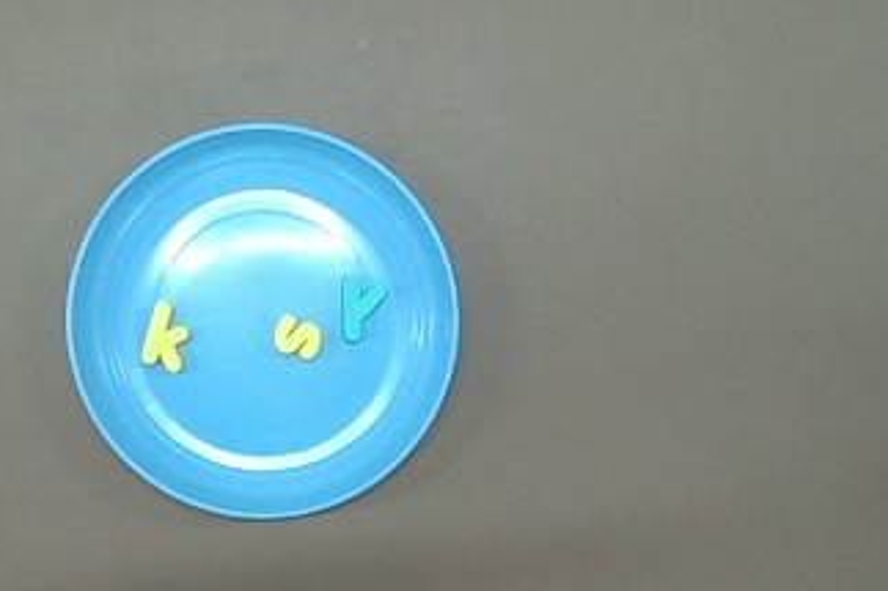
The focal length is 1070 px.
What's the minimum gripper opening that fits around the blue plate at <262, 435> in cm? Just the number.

19.8

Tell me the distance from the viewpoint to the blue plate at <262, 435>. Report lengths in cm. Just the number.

56.0

